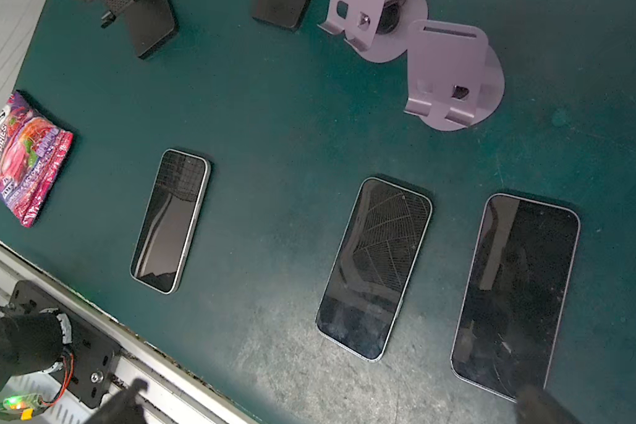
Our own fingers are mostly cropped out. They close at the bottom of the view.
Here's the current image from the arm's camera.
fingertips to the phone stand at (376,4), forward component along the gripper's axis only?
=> 32.2 centimeters.
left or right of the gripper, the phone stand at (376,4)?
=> Right.
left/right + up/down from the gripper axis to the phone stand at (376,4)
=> Right: 4.5 centimeters and up: 4.9 centimeters.
